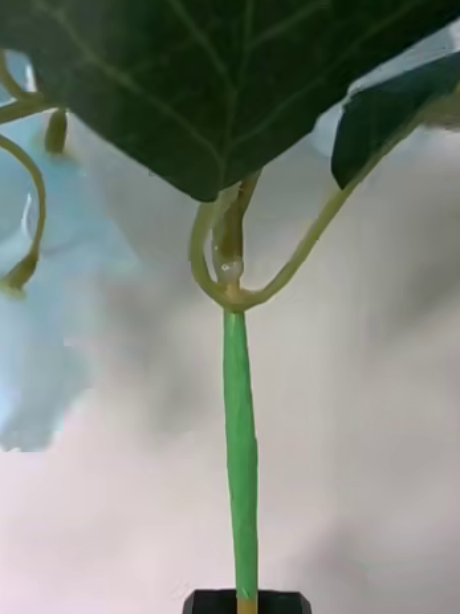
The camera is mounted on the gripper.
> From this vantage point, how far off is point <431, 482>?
20.7cm.
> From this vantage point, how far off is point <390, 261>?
22.0cm.
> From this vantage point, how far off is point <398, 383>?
21.4cm.
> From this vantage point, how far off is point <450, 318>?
21.6cm.
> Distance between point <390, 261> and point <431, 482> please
9.4cm.
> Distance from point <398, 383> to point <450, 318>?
3.5cm.
